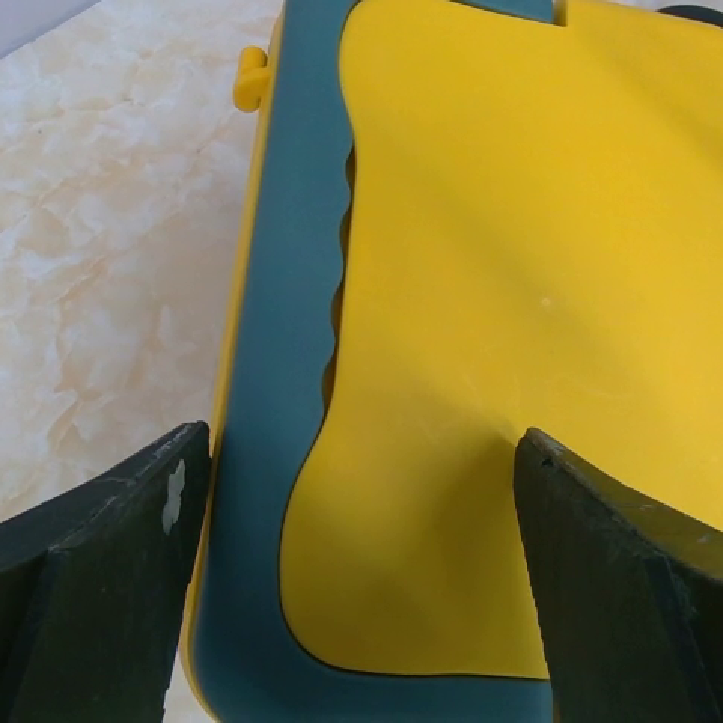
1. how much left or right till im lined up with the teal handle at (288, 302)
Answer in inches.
Something like 0.6 in to the left.
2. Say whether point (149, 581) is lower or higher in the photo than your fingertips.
Point (149, 581) is lower in the photo.
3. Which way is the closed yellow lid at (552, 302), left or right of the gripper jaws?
Right, no doubt.
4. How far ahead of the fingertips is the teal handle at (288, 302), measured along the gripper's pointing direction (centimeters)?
The teal handle at (288, 302) is 2.7 cm ahead.
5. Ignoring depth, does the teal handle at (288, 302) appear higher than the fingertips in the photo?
Yes.
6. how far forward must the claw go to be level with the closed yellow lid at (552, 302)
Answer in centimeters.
The closed yellow lid at (552, 302): 3.5 cm.
